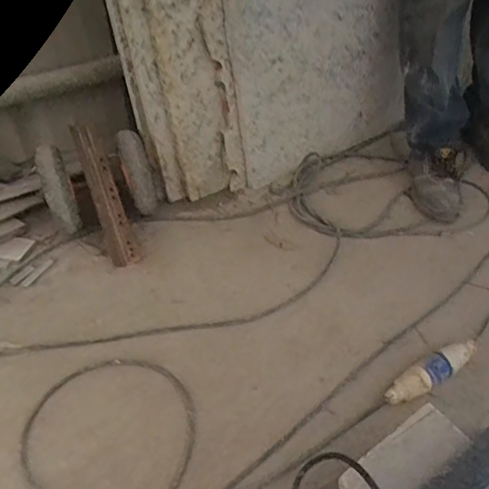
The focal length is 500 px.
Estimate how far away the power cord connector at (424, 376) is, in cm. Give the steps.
Edges: (386, 401), (474, 342)
Physical span: about 18.6 cm
Span in the image = sqrt((474 - 386)^2 + (401 - 342)^2) = 106 px
Distance from the camera = focal length * physical span / span in the image = 500 * 18.6 / 106 = 87.7 cm
